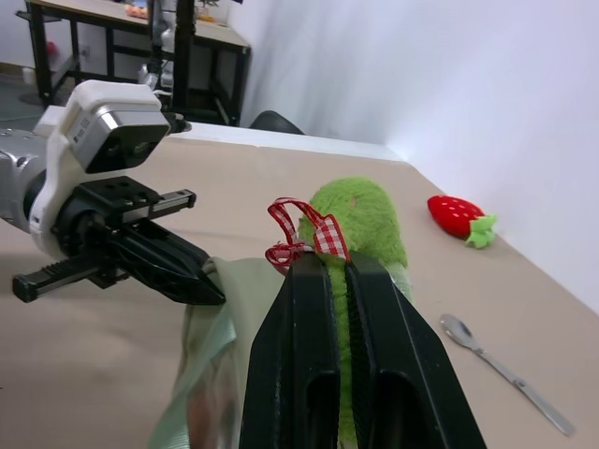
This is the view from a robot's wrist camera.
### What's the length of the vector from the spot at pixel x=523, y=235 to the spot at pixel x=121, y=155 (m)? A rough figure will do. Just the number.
0.65

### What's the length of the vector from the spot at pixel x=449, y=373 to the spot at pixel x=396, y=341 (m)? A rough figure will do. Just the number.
0.01

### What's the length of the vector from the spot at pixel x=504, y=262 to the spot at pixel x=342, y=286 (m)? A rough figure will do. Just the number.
0.60

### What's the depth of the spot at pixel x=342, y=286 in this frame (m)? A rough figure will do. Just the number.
0.08

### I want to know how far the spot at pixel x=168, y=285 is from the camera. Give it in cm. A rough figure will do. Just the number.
20

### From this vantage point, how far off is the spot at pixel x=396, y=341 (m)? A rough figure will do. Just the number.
0.06

